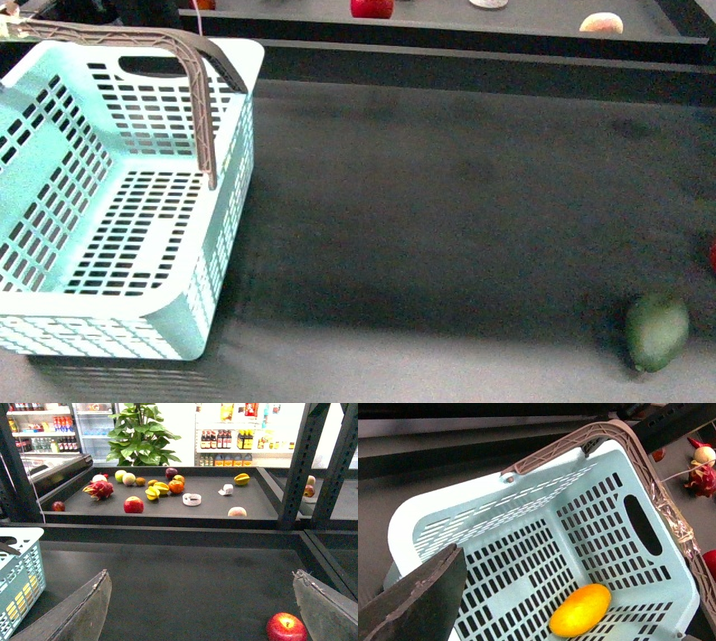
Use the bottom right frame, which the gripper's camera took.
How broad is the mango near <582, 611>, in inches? ~2.5 in
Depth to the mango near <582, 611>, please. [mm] ~519 mm
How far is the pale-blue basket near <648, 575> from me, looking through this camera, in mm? ~548 mm
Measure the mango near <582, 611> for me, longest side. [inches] ~4.6 in
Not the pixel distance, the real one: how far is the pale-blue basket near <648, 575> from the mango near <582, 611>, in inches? ~5.0 in
